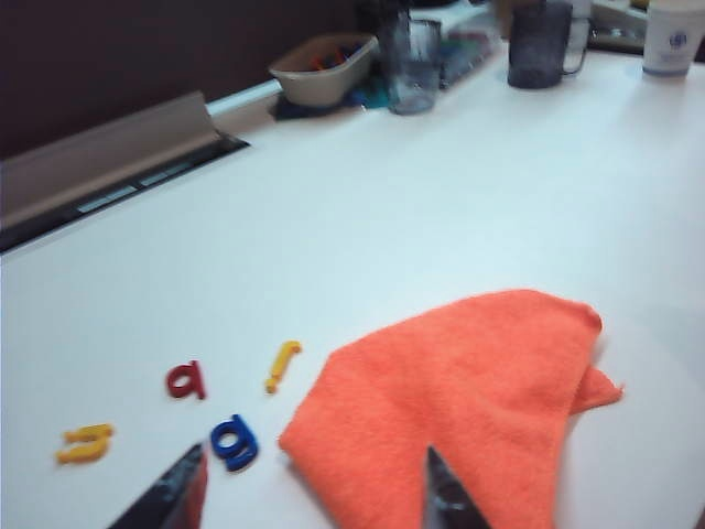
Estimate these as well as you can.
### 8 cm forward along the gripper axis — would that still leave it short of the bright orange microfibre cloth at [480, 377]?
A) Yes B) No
A)

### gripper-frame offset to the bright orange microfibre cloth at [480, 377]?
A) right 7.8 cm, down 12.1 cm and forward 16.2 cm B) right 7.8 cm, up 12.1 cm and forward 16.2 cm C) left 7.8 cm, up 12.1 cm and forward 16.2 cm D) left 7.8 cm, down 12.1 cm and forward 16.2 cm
A)

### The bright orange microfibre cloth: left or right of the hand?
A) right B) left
A)

